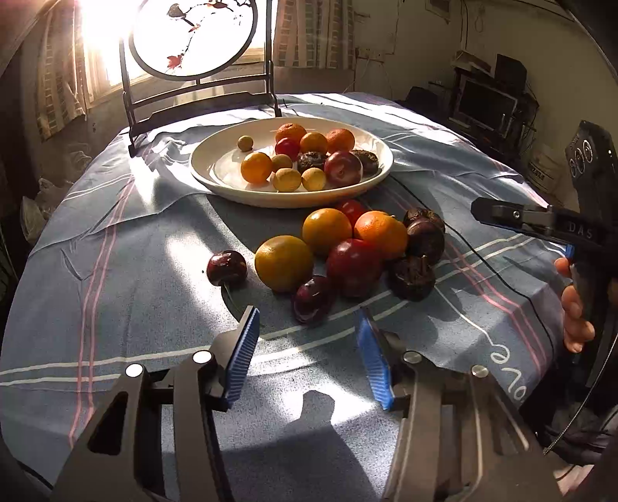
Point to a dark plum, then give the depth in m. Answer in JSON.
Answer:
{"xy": [226, 267], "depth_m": 0.151}

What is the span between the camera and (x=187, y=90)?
0.394m

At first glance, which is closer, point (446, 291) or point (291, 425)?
point (291, 425)

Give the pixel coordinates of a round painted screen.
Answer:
[193,39]

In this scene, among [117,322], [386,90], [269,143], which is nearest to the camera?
[117,322]

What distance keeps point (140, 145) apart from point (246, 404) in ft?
1.867

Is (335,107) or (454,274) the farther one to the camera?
(335,107)

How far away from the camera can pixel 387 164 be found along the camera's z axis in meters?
0.246

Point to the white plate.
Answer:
(216, 176)

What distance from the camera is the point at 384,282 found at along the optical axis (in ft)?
0.560

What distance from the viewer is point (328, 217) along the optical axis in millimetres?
170

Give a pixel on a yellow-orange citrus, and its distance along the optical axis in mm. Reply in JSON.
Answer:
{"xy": [284, 263], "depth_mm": 146}

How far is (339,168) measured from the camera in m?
0.227

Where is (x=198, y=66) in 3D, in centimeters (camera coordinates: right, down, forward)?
(-24.3, -41.9, 36.8)

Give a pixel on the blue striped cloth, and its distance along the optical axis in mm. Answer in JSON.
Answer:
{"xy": [116, 247], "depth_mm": 188}

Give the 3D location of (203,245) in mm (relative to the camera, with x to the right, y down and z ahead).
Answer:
(-91, -7, 195)

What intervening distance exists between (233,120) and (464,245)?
53.8 cm

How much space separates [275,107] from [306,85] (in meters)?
0.751

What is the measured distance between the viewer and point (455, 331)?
0.135 meters

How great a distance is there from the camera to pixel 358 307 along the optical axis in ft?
0.517

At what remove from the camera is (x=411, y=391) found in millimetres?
60

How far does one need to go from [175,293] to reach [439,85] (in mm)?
1763
